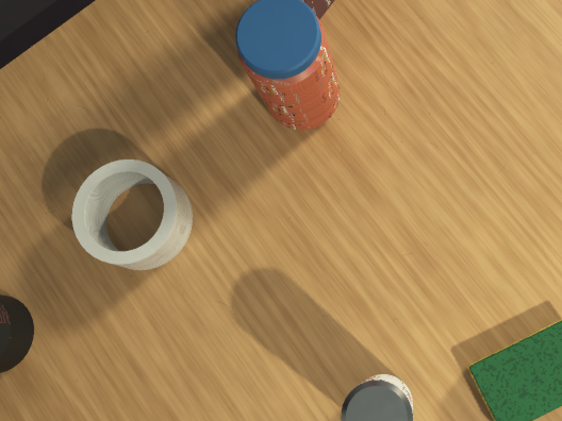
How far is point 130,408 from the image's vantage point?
2.176ft

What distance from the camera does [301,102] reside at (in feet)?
2.004

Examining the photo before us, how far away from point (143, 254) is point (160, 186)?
65 mm

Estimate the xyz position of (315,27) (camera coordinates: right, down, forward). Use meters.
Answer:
(0.028, -0.149, 0.554)

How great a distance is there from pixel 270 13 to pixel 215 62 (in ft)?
0.549

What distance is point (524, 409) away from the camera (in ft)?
1.875

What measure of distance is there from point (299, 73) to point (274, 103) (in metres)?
0.062

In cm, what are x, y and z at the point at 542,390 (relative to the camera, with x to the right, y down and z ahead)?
(22.6, 15.7, 57.2)

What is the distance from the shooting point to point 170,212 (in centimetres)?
64.4

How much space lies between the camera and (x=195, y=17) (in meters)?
0.735

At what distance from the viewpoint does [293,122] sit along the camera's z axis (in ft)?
2.173

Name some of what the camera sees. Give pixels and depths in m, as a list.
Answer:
- sponge (534, 375): 0.575 m
- can (378, 415): 0.491 m
- jar (288, 61): 0.552 m

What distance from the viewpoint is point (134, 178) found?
68.5cm

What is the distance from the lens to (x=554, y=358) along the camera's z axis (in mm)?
575
